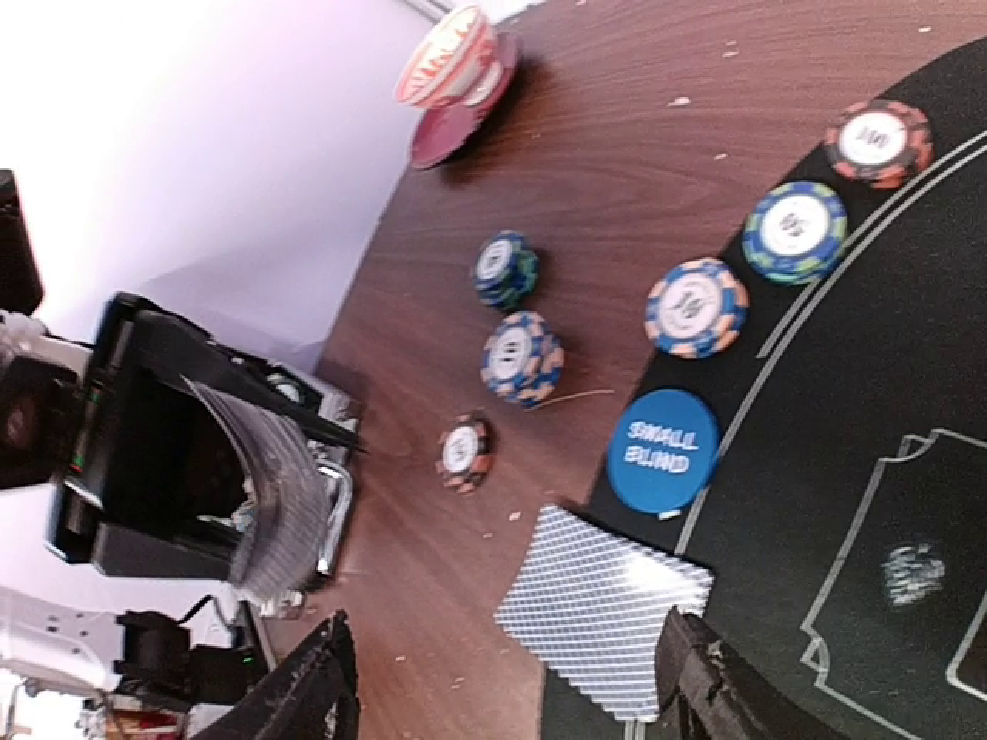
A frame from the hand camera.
I need the approach-axis distance from the fingertips to the blue button. A rough figure will do.
103 millimetres ahead.
Exercise: find the lateral displacement from the fingertips to the blue button. A rough figure will do.
61 millimetres to the right.
